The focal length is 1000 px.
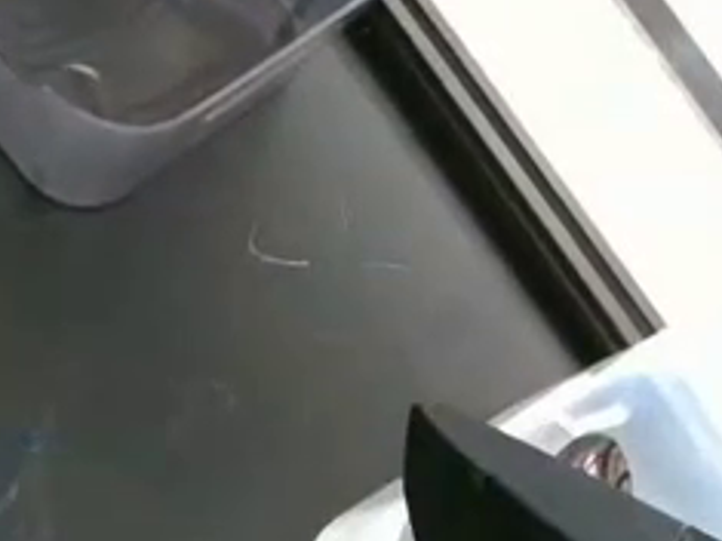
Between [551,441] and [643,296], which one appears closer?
[551,441]

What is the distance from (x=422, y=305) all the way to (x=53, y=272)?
0.132 metres

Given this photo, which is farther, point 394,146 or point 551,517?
point 394,146

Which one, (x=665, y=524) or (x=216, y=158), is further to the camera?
(x=216, y=158)

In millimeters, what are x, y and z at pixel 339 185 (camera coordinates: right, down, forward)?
(-9, -31, 369)

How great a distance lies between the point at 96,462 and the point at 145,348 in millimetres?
41

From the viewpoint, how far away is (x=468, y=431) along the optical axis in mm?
100

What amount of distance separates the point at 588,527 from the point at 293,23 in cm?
30.7

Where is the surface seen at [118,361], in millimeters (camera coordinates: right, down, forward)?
(-79, 29, 316)

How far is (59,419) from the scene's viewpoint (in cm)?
30.3

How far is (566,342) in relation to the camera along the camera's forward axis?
1.277 ft

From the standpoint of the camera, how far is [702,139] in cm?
161.0

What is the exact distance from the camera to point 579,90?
154.1 cm

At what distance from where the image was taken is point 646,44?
1.623 metres

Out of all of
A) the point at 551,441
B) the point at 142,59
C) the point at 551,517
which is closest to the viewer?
the point at 551,517

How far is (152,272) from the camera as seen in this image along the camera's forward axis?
0.329m

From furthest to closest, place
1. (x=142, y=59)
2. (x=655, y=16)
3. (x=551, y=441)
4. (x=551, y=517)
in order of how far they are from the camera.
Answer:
(x=655, y=16) > (x=142, y=59) > (x=551, y=441) > (x=551, y=517)

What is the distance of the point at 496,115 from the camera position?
1.278 feet

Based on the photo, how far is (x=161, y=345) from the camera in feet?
1.062

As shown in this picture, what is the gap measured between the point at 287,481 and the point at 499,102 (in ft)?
0.534

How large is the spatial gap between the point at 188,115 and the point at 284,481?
130 mm

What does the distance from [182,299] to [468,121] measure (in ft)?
0.422

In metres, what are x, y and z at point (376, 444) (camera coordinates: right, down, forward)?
(0.004, 0.059, 0.346)
